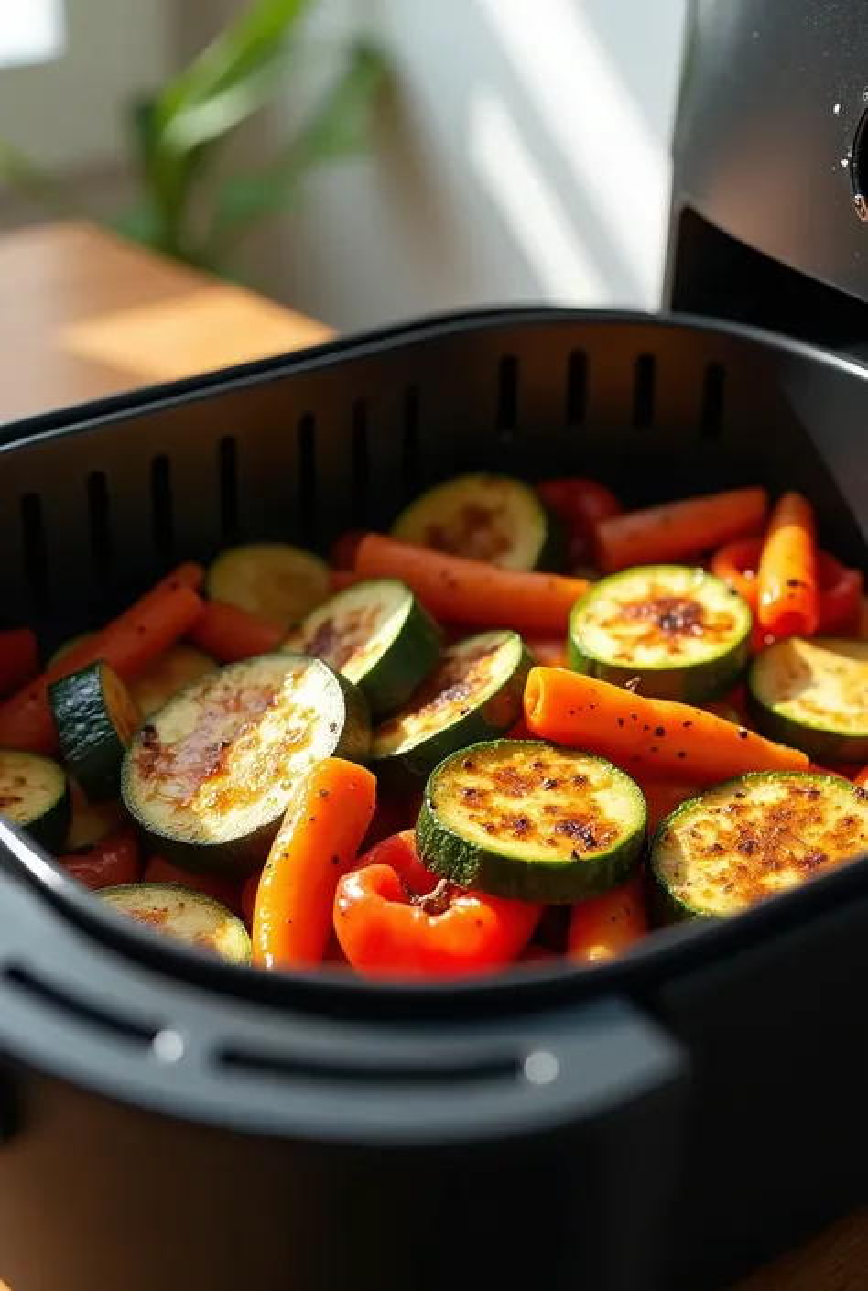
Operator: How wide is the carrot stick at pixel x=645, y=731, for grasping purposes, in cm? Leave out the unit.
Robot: 1.6
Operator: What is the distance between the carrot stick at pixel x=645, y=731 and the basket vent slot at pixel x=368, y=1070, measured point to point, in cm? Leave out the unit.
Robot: 18.3
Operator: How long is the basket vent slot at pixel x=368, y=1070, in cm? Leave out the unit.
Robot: 5.2
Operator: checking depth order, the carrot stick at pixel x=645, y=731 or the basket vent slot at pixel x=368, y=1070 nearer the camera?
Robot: basket vent slot
